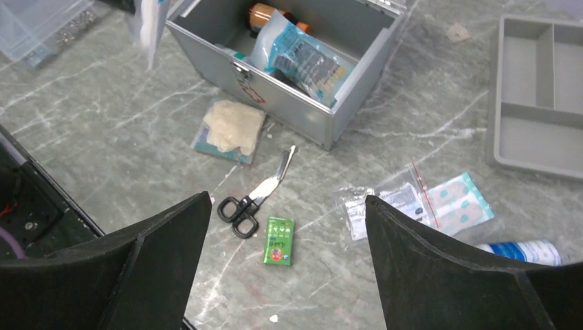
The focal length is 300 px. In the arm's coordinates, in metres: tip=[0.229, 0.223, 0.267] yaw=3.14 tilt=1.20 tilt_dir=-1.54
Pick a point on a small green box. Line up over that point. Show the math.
Small green box: at (280, 226)
Spot straight below the gripper: (312, 241)
Error right in the image: about -0.039 m
Error up in the image: about 0.017 m
Image right, in the arm's axes = (cos(yaw), sin(yaw)) = (cos(3.14), sin(3.14)) = (-1.000, 0.002)
Image up, in the arm's axes = (-sin(yaw), cos(yaw)) = (-0.002, -1.000)
Move = error right * image right + error up * image up = -0.039 * (-1.000, 0.002) + 0.017 * (-0.002, -1.000) = (0.039, -0.017) m
Goal = tip + move = (0.229, 0.223) + (0.039, -0.017) = (0.268, 0.206) m
Distance to move = sqrt(0.039^2 + (-0.017)^2) = 0.043 m
Lined up already (within 0.02 m)? 0.043 >= 0.02, so no
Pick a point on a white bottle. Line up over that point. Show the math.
White bottle: at (533, 251)
Spot straight below the gripper: (312, 241)
Error right in the image: about 0.257 m
Error up in the image: about -0.016 m
Image right, in the arm's axes = (cos(yaw), sin(yaw)) = (cos(3.14), sin(3.14)) = (-1.000, 0.002)
Image up, in the arm's axes = (-sin(yaw), cos(yaw)) = (-0.002, -1.000)
Move = error right * image right + error up * image up = 0.257 * (-1.000, 0.002) + (-0.016) * (-0.002, -1.000) = (-0.257, 0.017) m
Goal = tip + move = (0.229, 0.223) + (-0.257, 0.017) = (-0.028, 0.240) m
Distance to move = sqrt((-0.257)^2 + 0.017^2) = 0.258 m
Lined up already (within 0.02 m)? 0.258 >= 0.02, so no
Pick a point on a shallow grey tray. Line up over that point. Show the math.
Shallow grey tray: at (535, 115)
Spot straight below the gripper: (312, 241)
Error right in the image: about 0.311 m
Error up in the image: about 0.164 m
Image right, in the arm's axes = (cos(yaw), sin(yaw)) = (cos(3.14), sin(3.14)) = (-1.000, 0.002)
Image up, in the arm's axes = (-sin(yaw), cos(yaw)) = (-0.002, -1.000)
Move = error right * image right + error up * image up = 0.311 * (-1.000, 0.002) + 0.164 * (-0.002, -1.000) = (-0.311, -0.163) m
Goal = tip + move = (0.229, 0.223) + (-0.311, -0.163) = (-0.082, 0.060) m
Distance to move = sqrt((-0.311)^2 + (-0.163)^2) = 0.351 m
Lined up already (within 0.02 m)? 0.351 >= 0.02, so no
